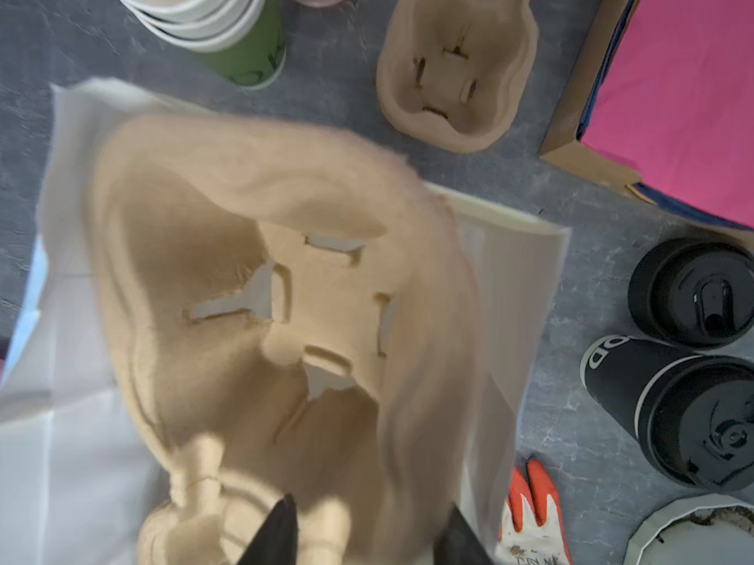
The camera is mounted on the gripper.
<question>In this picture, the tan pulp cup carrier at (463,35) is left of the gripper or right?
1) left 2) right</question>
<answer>2)</answer>
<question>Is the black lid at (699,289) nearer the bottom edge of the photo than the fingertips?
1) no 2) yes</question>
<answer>1)</answer>
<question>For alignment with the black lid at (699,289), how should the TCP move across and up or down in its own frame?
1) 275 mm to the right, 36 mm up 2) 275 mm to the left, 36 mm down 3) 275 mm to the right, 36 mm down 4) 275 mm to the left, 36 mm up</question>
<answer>3)</answer>
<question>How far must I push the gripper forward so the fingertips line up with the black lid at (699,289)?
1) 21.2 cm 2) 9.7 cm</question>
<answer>1)</answer>
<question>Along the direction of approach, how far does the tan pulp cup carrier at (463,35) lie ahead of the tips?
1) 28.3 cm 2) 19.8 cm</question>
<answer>1)</answer>
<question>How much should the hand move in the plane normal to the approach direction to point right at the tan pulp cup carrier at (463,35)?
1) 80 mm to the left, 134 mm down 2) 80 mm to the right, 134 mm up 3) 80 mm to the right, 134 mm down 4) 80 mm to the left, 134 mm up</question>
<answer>2)</answer>
